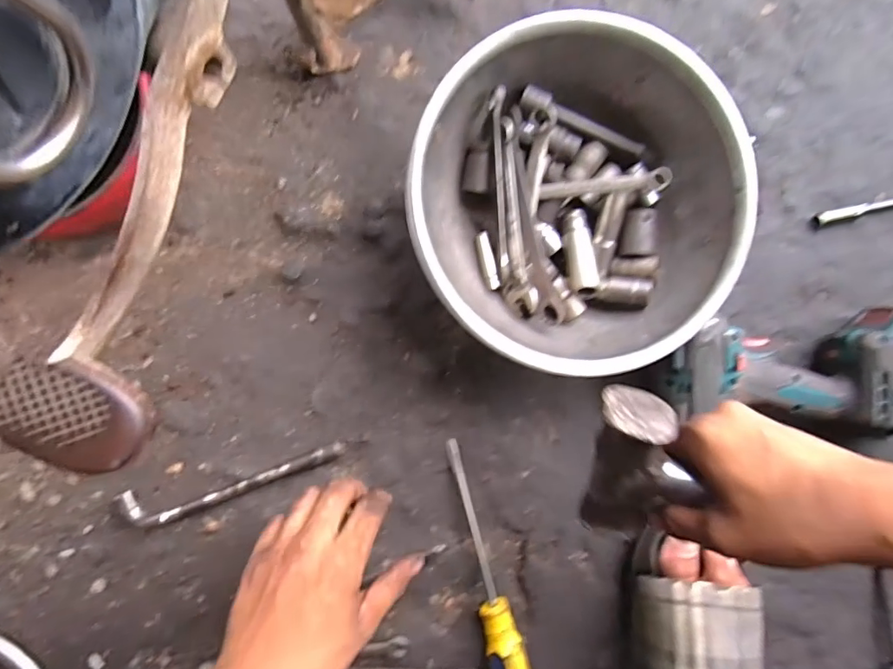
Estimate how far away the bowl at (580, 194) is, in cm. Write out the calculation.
Edges: (580, 8), (580, 379)
Actual span ≈ 30.9 cm
Span in the image = 379 − 8 = 371 px
Focal length ≈ 510 px
Depth = focal length × actual span ÷ span in the image = 510 × 30.9 ÷ 371 = 42.5 cm
